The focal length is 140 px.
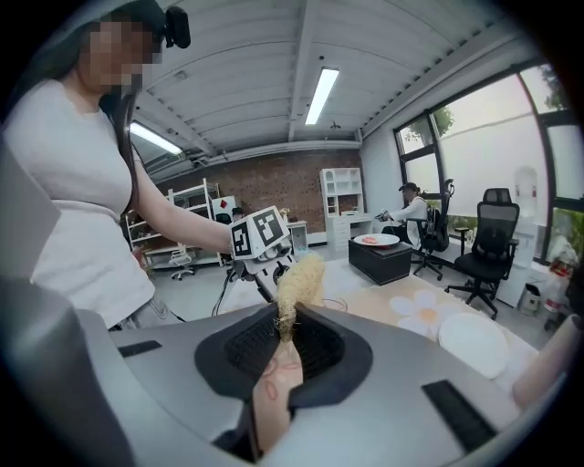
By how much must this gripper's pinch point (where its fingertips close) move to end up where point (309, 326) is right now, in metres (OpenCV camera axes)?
(0.021, 0.008, -0.024)

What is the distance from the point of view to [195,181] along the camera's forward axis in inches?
116.37

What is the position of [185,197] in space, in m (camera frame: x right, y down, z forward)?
(-2.503, -0.949, 2.848)

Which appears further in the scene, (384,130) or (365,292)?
(384,130)

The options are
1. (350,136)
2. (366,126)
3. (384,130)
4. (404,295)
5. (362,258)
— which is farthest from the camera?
(350,136)

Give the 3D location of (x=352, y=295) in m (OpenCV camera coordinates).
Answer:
(0.175, 0.160, 0.337)

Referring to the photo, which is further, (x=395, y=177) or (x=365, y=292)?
(x=395, y=177)

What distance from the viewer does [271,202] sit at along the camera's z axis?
3174mm

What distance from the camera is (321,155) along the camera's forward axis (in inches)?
118.73

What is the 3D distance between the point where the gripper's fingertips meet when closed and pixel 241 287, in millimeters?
410

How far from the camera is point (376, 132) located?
2288 mm

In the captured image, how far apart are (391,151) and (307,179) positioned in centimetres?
191.1

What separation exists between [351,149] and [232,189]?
316.7cm

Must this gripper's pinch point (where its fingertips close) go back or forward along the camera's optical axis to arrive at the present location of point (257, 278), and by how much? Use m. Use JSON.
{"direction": "forward", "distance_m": 0.113}

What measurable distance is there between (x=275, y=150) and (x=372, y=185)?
7.854 feet

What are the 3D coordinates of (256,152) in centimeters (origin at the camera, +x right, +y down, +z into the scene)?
(-69.2, -184.5, 273.1)

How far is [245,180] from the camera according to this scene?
304.2cm

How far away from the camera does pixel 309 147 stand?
2.78m

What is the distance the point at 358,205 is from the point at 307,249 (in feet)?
5.63

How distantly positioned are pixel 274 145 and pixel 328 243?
2.58 metres

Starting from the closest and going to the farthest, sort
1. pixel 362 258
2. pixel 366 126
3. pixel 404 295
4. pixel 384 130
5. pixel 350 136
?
1. pixel 404 295
2. pixel 362 258
3. pixel 384 130
4. pixel 366 126
5. pixel 350 136

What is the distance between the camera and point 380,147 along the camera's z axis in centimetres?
234.0

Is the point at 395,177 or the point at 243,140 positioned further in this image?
the point at 243,140

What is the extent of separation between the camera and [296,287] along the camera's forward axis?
112mm

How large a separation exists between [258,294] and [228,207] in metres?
2.57

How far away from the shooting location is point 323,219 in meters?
3.30

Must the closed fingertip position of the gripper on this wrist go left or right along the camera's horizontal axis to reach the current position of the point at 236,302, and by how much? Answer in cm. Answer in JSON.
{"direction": "left", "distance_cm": 14.7}
